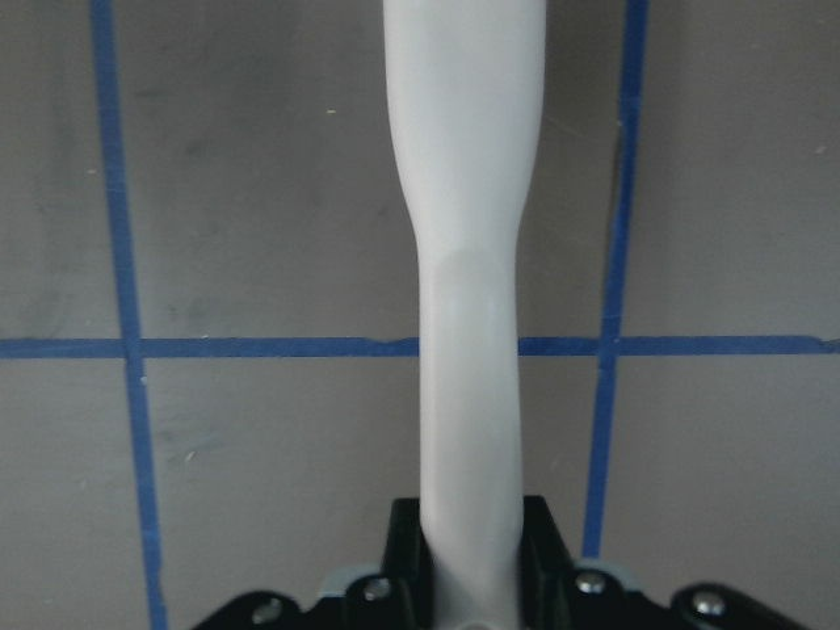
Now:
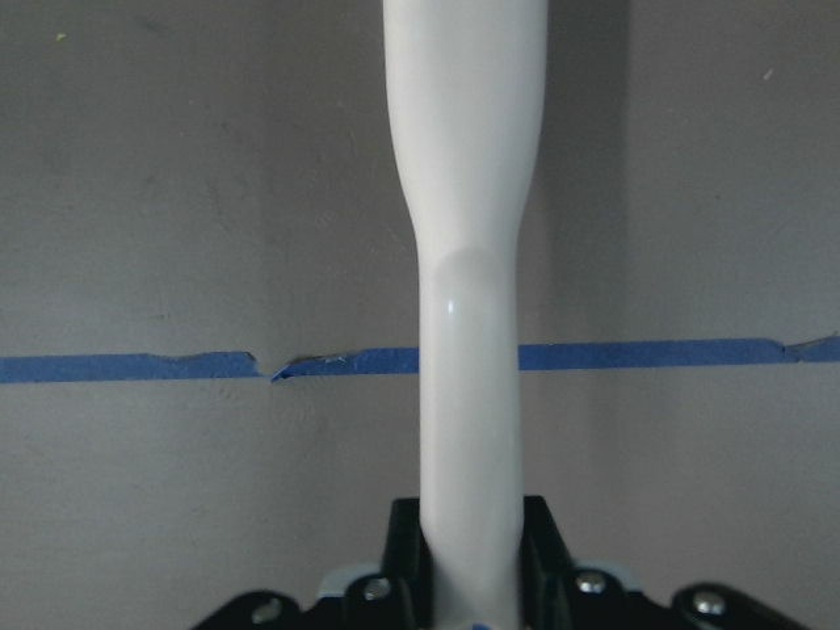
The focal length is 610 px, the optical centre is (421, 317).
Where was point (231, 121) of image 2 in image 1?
hidden
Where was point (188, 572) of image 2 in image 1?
[377, 502]
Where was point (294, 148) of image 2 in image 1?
hidden
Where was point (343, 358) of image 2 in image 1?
hidden
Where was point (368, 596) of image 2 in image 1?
on the gripper
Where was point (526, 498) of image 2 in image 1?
on the gripper
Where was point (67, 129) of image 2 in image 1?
[326, 176]
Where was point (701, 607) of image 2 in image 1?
on the gripper
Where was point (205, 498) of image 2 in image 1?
[396, 445]
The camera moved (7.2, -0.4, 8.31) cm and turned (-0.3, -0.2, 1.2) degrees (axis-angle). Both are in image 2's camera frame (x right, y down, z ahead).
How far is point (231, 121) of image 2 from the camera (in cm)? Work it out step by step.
Same point in image 1: hidden, so can't triangulate
Depth ~ 20.0 cm
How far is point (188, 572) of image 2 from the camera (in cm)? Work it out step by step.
Same point in image 1: (377, 502)
Lens distortion: small
With the camera's turn undone = (377, 502) rotated by (0.3, 0.2, -1.2) degrees = (383, 499)
Disparity in x = 383 - 188 = 195 px
Pixels from centre = 383 - 421 = -38 px
Depth = (focal length * move right - pixels from centre * move ahead) / disparity = (610 * 7.2 - (-38) * 8.31) / 195 = (4392 - (-315.78)) / 195 = 4707.78 / 195 = 24.1 cm
